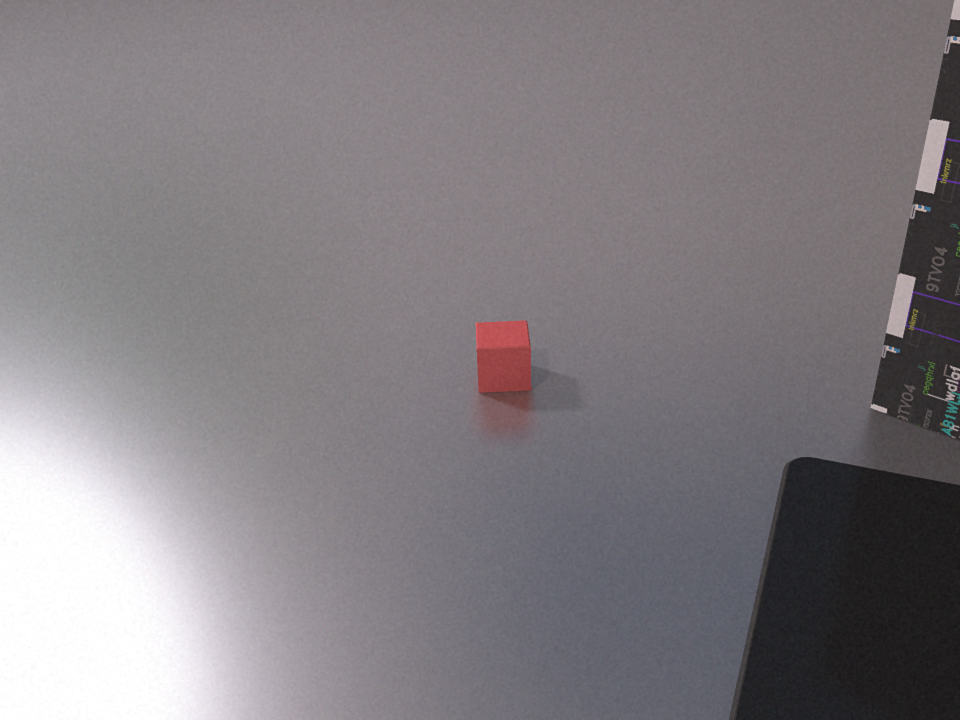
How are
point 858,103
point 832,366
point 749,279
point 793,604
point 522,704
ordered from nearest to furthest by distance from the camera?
point 522,704 → point 793,604 → point 832,366 → point 749,279 → point 858,103

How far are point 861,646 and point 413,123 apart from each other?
60.0cm

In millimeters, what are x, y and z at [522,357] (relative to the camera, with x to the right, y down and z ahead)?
(19, -1, 444)

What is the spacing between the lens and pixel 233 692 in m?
0.31

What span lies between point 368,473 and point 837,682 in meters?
0.20

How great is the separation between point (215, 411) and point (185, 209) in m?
0.26

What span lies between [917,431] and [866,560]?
0.330ft

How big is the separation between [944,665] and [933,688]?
0.036 ft

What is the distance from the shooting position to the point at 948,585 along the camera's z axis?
1.074ft

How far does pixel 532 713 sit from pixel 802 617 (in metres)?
0.09

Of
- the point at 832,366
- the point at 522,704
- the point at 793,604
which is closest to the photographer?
the point at 522,704

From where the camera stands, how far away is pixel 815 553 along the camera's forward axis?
1.125ft

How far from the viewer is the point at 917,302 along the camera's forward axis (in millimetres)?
396

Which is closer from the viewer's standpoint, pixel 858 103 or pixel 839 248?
pixel 839 248

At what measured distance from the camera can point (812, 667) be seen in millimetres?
300

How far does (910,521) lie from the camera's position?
13.98 inches

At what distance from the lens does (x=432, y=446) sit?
0.42 m

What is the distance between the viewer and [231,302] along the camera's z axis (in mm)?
542

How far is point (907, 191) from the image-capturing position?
0.64m

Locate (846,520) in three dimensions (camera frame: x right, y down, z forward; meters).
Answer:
(0.134, 0.059, 0.357)

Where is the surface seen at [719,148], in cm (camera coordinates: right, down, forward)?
(17.8, -15.7, 72.6)

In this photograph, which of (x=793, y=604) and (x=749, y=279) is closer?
(x=793, y=604)
